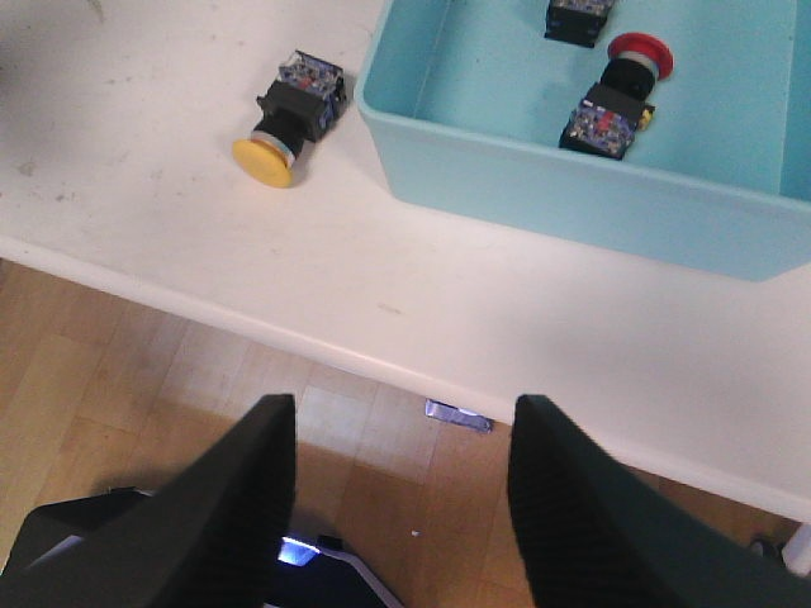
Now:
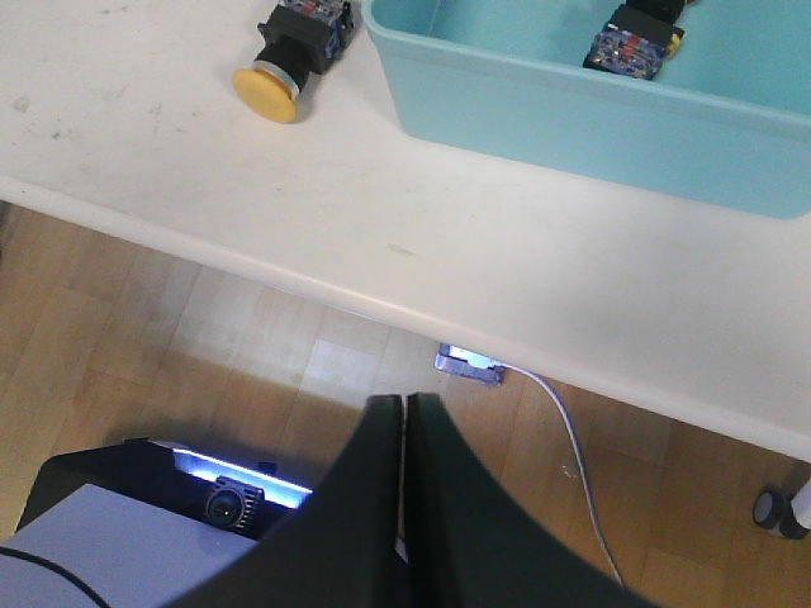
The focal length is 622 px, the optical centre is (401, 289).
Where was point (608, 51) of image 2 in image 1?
[584, 125]
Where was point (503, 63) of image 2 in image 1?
[485, 143]
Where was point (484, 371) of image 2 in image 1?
[474, 418]
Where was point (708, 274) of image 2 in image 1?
[684, 334]
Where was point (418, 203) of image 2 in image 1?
[407, 264]
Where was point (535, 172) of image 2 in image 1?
[518, 236]
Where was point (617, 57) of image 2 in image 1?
[592, 131]
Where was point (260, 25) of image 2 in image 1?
[258, 98]
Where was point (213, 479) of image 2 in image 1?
hidden
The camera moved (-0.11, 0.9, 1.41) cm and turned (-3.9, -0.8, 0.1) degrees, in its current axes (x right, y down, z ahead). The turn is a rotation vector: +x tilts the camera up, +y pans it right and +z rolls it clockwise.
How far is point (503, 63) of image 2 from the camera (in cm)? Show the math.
In image 1: (485, 143)
Lens distortion: small
Without the rotation = (485, 143) rotated by (3.9, 0.8, -0.1) degrees = (495, 97)
Disparity in y = 97 - 63 = 34 px
Pixels from centre = 97 - 289 = -192 px
Depth = (focal length * move down - pixels from centre * move ahead) / disparity = (622 * 0.9 - (-192) * 1.41) / 34 = (559.8 - (-270.72)) / 34 = 830.52 / 34 = 24.4 cm
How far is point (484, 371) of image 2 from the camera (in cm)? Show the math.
In image 1: (474, 418)
Lens distortion: small
Without the rotation = (474, 418) rotated by (3.9, 0.8, -0.1) degrees = (482, 374)
Disparity in y = 374 - 371 = 3 px, too small to triangulate
Estimated depth ~ 111.9 cm
